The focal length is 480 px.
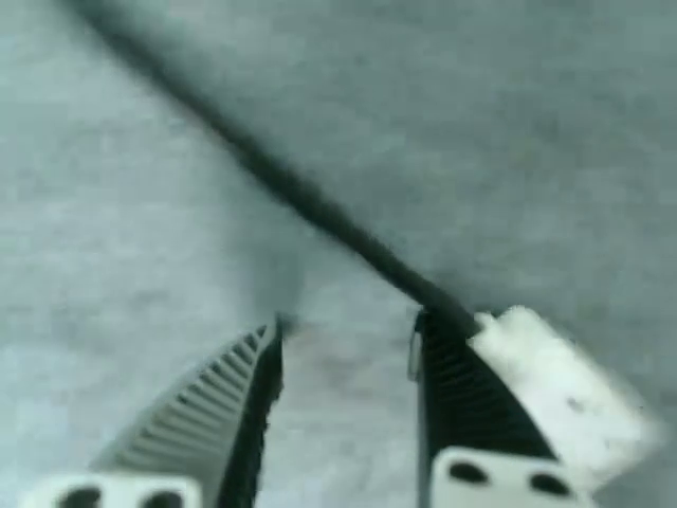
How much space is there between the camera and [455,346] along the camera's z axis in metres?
0.11

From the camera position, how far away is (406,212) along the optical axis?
0.10 meters

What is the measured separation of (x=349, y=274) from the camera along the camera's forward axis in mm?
108

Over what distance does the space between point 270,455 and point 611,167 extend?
0.381ft

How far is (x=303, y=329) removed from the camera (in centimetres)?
11.5

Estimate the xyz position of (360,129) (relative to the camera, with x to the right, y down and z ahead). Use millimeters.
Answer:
(4, -24, 90)

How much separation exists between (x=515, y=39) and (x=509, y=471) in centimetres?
7.2

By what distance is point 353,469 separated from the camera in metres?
0.15

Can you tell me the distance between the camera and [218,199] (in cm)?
9.5

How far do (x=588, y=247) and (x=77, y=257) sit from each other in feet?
0.37

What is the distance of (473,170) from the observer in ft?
0.32

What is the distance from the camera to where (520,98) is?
0.295ft

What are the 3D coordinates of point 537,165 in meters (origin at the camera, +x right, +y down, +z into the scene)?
(0.041, -0.018, 0.098)

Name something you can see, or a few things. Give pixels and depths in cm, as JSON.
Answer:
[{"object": "white socket block", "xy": [561, 387], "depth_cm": 11.9}]

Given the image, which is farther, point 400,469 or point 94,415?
point 400,469

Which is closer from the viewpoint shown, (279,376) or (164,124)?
(164,124)

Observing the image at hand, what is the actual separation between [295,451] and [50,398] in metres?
0.07

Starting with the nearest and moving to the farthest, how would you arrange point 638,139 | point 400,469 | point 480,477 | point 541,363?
point 480,477
point 638,139
point 541,363
point 400,469
